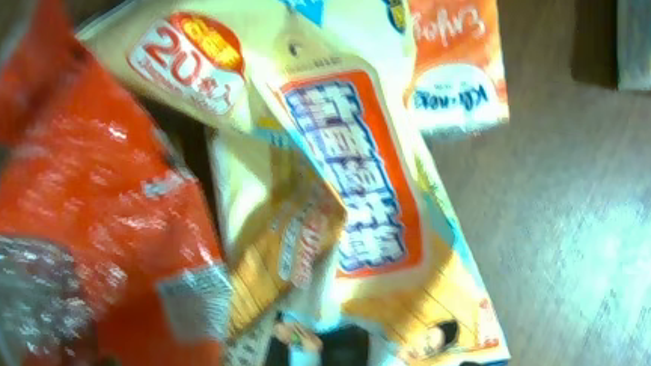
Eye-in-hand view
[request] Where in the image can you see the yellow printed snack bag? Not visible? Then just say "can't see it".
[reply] (x=335, y=195)
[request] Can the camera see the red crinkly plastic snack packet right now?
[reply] Yes.
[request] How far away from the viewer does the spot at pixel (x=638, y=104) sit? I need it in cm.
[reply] 24.5cm.
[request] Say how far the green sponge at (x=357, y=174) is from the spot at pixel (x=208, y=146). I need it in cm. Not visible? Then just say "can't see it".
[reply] can't see it
